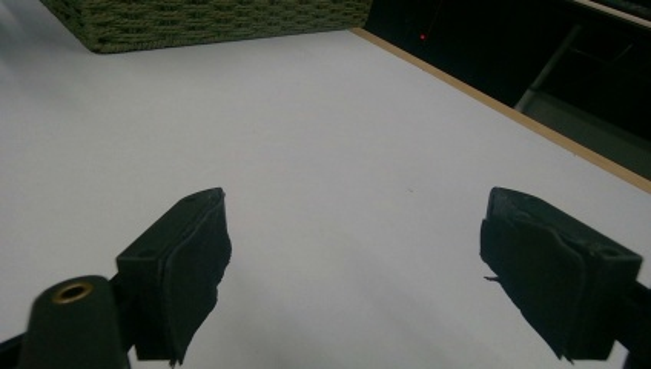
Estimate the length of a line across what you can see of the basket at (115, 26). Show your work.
True span ≈ 35.2 cm
Edge pixels: (66, 26), (356, 26)
Span in the image = 356 - 66 = 290 px
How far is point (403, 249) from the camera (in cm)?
19.8
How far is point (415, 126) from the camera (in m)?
0.317
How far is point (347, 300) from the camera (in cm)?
16.5
